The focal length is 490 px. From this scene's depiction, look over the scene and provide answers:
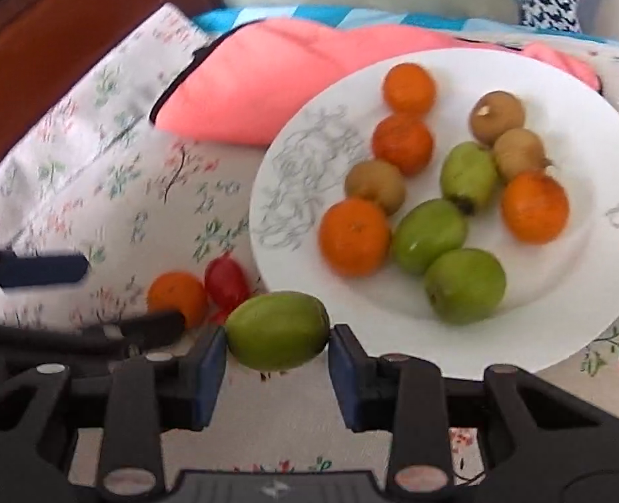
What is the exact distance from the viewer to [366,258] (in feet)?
0.70

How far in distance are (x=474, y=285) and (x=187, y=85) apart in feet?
0.79

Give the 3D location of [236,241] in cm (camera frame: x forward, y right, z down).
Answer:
(27.0, -4.0, -0.5)

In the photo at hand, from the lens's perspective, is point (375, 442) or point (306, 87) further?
point (306, 87)

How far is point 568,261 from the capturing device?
0.20 meters

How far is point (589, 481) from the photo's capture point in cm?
5.4

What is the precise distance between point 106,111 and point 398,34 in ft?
0.80

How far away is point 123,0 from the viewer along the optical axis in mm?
399

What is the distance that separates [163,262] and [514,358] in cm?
19.3

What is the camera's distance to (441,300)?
0.19 m

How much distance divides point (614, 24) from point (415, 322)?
3.089 feet

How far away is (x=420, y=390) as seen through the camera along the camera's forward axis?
85 mm

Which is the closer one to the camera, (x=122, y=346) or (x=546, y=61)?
(x=122, y=346)

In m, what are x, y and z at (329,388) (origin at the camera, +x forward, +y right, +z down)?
(0.206, 0.009, 0.058)

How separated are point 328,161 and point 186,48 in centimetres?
24.0

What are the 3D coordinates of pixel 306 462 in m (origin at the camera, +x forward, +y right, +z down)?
(0.190, 0.000, 0.086)

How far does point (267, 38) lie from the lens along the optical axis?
0.34m

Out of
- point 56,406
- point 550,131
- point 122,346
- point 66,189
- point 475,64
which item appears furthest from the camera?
point 66,189

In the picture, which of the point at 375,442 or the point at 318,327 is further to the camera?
the point at 375,442

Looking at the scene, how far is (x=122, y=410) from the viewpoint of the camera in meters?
0.07

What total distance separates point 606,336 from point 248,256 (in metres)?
0.18

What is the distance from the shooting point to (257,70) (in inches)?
12.59

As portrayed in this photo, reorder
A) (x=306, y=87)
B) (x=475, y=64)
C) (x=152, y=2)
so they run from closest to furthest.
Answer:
(x=475, y=64), (x=306, y=87), (x=152, y=2)
